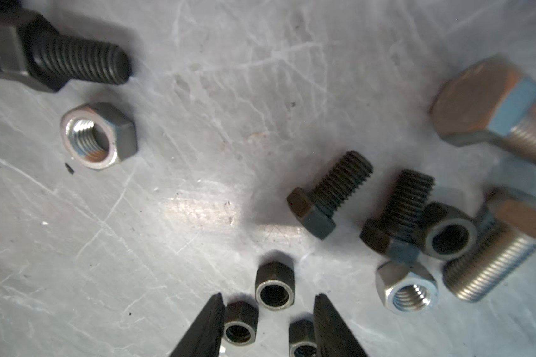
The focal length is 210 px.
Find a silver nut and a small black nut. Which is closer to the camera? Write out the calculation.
Silver nut: pixel (96, 129), depth ≈ 9.2 cm
Small black nut: pixel (301, 334), depth ≈ 12.3 cm
Comparison: 9.2 < 12.3
Closer: silver nut
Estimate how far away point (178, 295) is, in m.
0.131
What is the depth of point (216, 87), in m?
0.087
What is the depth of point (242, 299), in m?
0.128
